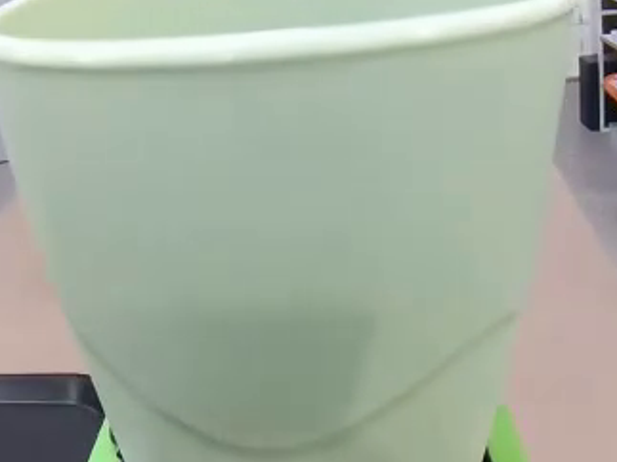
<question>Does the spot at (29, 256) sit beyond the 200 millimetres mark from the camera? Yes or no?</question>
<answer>Yes.</answer>
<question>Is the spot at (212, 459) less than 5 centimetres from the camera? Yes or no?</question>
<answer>No.</answer>
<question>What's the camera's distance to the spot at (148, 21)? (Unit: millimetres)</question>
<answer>114 millimetres.</answer>
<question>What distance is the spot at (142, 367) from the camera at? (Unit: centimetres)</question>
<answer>7.7 centimetres.</answer>
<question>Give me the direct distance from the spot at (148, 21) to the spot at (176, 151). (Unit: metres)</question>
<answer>0.064 metres.</answer>
